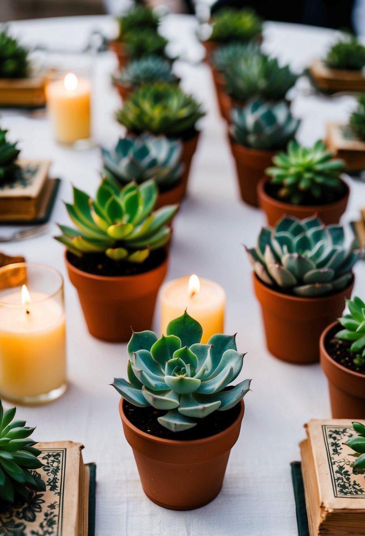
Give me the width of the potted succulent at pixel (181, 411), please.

8.4 cm

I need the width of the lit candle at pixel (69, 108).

5.3 cm

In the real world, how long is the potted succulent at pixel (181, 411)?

13.4 cm

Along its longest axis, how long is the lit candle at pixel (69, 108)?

9.1 cm

